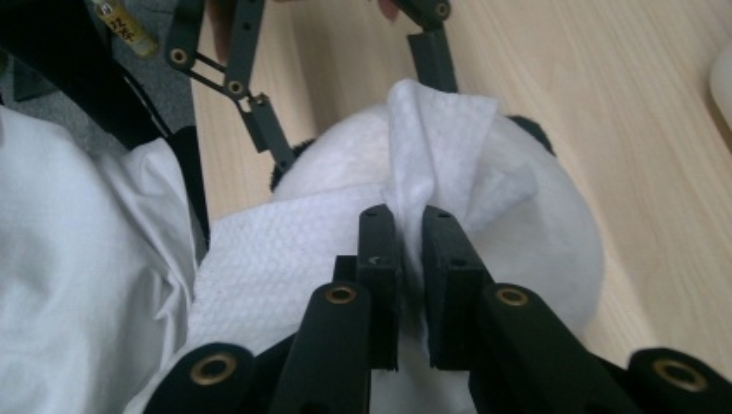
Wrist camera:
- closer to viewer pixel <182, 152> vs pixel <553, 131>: Pixel <553, 131>
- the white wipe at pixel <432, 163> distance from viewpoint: 10 cm
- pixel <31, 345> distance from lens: 24 cm
